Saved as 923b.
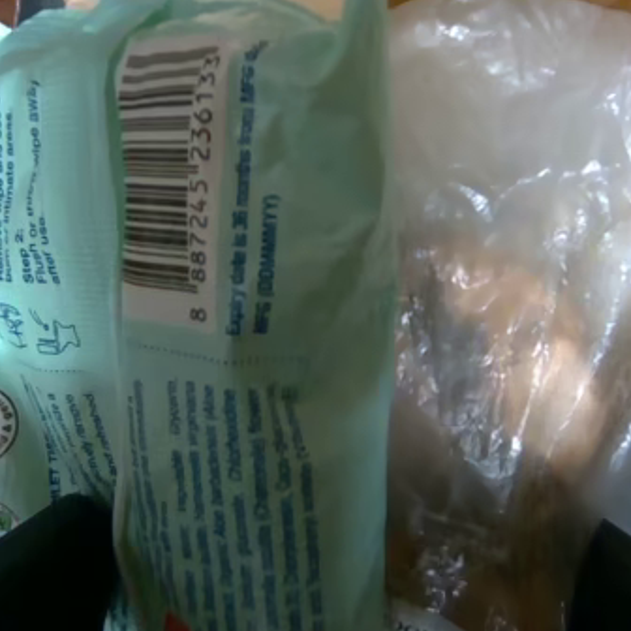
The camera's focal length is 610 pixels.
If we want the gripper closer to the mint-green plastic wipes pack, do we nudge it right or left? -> Left
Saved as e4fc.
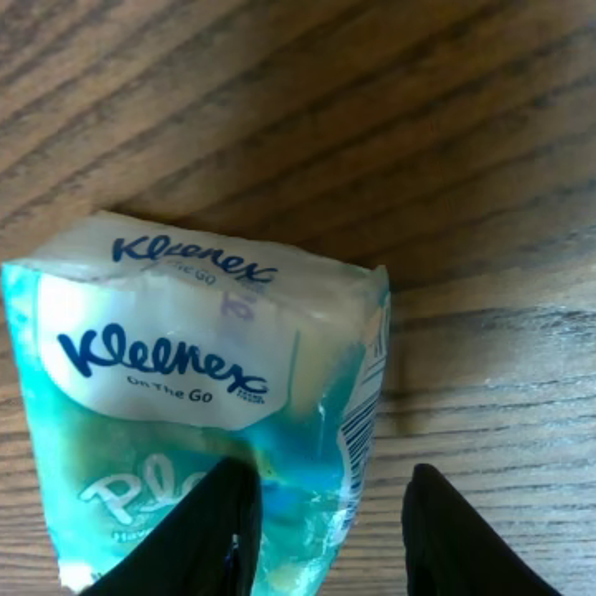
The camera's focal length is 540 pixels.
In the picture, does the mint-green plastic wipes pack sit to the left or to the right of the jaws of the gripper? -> Left
